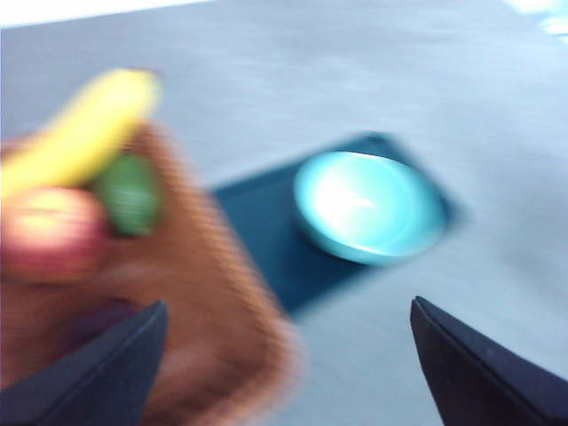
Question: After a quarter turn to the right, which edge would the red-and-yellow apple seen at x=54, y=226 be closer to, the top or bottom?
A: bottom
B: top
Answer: B

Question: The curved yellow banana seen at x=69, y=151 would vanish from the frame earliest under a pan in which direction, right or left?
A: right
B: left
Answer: A

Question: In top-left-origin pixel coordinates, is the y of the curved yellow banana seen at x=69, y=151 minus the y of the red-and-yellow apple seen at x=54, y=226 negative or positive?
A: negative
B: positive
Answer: A

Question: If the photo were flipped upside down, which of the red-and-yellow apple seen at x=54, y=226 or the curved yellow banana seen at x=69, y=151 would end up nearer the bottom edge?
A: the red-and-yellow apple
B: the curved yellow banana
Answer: B

